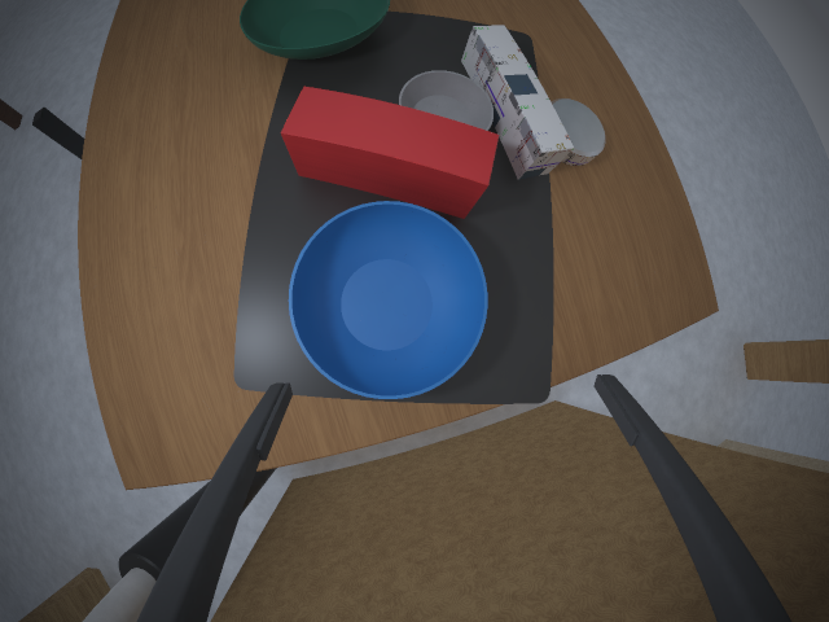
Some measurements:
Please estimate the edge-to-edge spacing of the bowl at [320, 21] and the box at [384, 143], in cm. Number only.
8.5
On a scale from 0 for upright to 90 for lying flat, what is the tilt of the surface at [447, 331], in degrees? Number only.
44
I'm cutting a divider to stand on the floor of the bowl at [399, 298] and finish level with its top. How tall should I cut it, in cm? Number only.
5.8
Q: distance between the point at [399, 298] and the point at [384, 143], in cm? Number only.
14.8
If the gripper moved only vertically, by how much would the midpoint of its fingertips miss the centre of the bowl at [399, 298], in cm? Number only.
5.3
